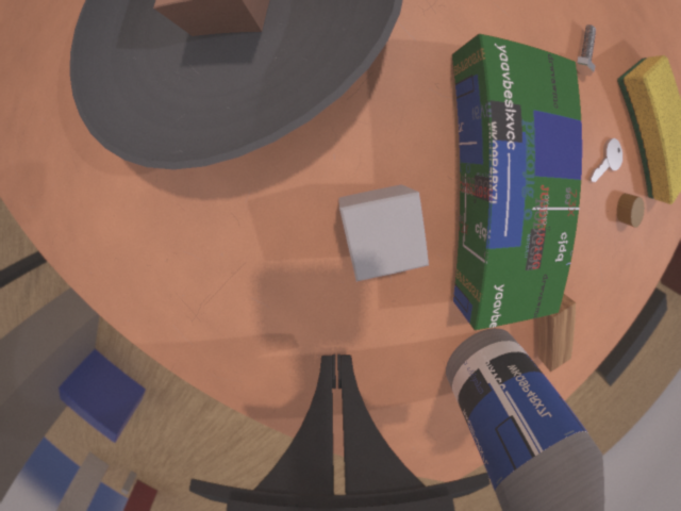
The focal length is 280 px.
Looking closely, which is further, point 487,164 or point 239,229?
point 239,229

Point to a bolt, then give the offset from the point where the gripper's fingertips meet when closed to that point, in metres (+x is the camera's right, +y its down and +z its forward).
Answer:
(585, 59), offset (0.149, -0.172, -0.049)

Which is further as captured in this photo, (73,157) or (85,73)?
(73,157)

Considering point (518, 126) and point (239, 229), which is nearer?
point (518, 126)

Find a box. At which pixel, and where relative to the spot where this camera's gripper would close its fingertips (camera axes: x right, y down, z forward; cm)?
(515,179), offset (7.5, -8.6, -4.1)

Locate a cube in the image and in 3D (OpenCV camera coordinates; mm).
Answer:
[384, 231], at (17, -9, 107)

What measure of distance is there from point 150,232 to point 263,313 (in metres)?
0.08

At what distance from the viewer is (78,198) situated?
12.6 centimetres

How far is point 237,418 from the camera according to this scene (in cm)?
103.7

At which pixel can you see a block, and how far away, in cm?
(557,335), 14.3 cm

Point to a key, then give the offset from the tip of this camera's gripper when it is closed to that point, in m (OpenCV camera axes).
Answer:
(609, 159), offset (0.183, -0.119, -0.021)

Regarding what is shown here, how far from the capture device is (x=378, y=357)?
16.6 cm

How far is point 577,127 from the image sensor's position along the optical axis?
0.292ft

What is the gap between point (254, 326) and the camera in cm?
15.7

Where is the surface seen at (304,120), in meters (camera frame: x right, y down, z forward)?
(-0.012, -0.047, 0.089)

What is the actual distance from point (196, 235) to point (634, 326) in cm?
167.3

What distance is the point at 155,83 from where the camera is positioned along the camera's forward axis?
0.335 ft

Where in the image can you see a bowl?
[216,78]

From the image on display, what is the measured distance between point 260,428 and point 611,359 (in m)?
1.70

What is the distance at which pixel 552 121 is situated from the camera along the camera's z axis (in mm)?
89

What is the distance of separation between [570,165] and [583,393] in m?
1.96

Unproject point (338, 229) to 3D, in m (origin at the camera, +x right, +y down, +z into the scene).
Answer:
(-0.001, -0.013, 0.138)

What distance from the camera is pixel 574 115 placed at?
0.09 m
